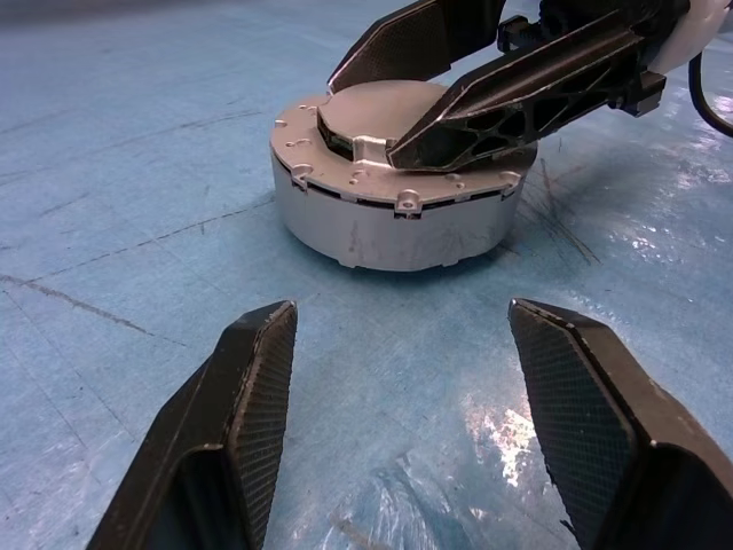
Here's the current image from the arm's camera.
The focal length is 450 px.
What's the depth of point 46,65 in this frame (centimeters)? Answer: 29.9
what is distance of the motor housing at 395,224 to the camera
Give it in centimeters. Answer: 13.6
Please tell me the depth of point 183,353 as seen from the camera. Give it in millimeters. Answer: 130
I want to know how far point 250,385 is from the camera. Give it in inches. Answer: 2.8
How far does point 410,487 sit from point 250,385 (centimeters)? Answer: 5.4
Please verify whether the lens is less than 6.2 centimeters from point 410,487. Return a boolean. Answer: false
